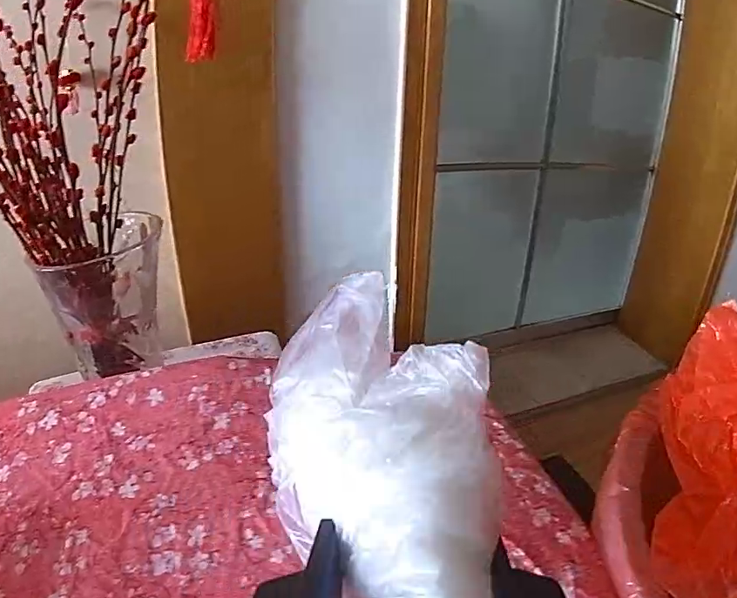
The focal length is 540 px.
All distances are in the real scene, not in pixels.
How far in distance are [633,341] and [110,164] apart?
1653 millimetres

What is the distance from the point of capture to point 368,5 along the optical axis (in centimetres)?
71.3

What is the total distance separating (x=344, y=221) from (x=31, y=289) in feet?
1.672

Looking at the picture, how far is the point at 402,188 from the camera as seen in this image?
0.863 m

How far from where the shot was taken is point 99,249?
0.466 metres

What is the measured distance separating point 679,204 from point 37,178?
154.7 centimetres

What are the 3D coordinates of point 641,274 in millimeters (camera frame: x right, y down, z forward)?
(865, -109, 1562)

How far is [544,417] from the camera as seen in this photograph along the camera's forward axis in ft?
4.319

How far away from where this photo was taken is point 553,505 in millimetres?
228

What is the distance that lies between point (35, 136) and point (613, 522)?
1.611ft

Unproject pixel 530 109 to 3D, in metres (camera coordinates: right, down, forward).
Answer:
(0.389, -0.489, 1.242)

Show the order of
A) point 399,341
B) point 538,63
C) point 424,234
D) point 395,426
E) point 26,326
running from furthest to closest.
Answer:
point 538,63, point 399,341, point 424,234, point 26,326, point 395,426

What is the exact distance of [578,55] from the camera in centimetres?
120.8

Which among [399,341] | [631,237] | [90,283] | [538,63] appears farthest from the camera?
[631,237]

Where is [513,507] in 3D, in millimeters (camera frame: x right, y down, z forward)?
(66, 94, 225)

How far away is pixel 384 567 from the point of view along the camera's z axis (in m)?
0.093

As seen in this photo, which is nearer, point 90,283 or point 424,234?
point 90,283

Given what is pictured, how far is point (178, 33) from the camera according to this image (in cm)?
62.5

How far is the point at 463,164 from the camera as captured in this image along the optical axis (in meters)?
1.254

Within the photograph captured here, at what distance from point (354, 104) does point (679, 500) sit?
0.749m

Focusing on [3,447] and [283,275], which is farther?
[283,275]

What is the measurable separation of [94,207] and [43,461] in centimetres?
29.9

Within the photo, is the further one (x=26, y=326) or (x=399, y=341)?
(x=399, y=341)
